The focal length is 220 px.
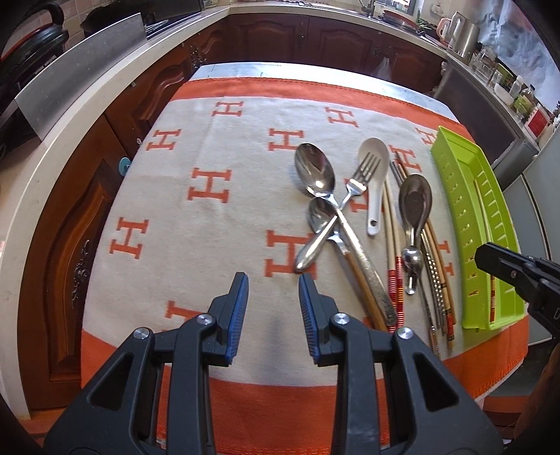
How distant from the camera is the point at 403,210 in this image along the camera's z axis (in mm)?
206

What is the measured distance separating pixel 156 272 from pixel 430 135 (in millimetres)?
468

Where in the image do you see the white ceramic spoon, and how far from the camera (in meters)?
(376,153), 0.227 meters

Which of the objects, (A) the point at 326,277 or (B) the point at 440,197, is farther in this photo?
(B) the point at 440,197

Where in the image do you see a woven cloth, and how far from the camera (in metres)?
(209, 217), 0.208 metres

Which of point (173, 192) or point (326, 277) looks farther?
point (173, 192)

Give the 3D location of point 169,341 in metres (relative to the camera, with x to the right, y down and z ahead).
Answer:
(-0.040, 0.047, 0.066)

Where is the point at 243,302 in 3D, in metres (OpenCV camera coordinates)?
(-0.016, 0.043, 0.106)

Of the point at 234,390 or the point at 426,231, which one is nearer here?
the point at 234,390

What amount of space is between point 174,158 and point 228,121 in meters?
0.09

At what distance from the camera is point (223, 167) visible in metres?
0.24

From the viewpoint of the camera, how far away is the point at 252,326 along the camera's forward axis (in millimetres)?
163

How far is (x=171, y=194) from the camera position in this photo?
22.0 centimetres

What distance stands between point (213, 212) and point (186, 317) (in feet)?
0.35

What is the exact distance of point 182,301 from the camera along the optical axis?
0.17 m

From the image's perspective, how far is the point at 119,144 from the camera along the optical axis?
30.0 cm

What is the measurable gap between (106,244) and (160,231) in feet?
0.25

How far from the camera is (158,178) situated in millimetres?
231

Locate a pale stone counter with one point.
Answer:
(32, 168)

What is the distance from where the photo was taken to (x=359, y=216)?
0.21 meters
